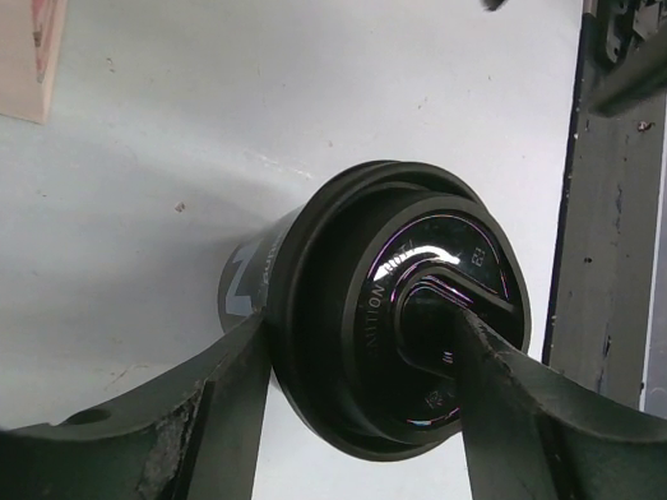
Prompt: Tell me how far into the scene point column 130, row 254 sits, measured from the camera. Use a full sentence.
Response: Along the camera's viewing axis, point column 130, row 254 is 200 millimetres out.

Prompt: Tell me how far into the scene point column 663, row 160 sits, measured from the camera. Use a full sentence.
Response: Along the camera's viewing axis, point column 663, row 160 is 413 millimetres out.

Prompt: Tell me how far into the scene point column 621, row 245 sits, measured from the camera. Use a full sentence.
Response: Along the camera's viewing axis, point column 621, row 245 is 371 millimetres out.

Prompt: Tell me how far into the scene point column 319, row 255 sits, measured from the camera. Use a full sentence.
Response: Along the camera's viewing axis, point column 319, row 255 is 126 millimetres out.

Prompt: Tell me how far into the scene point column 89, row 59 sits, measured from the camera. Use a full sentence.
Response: Along the camera's viewing axis, point column 89, row 59 is 197 millimetres out.

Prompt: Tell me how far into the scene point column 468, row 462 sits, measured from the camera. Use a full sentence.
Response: Along the camera's viewing axis, point column 468, row 462 is 124 millimetres out.

